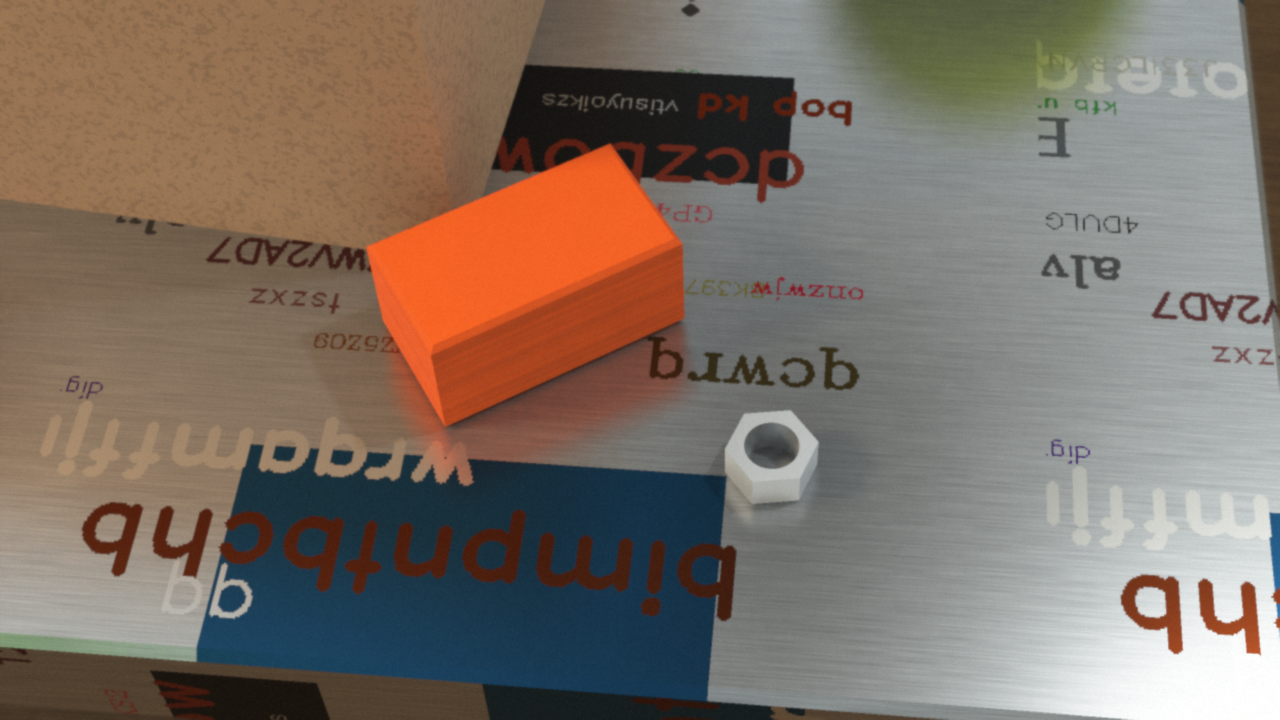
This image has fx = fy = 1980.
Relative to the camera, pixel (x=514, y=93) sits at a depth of 456 millimetres.
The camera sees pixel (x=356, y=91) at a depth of 389 millimetres.
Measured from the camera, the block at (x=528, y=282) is 390 millimetres away.
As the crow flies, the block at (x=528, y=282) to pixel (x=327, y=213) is 58 millimetres.
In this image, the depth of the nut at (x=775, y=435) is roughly 395 millimetres.
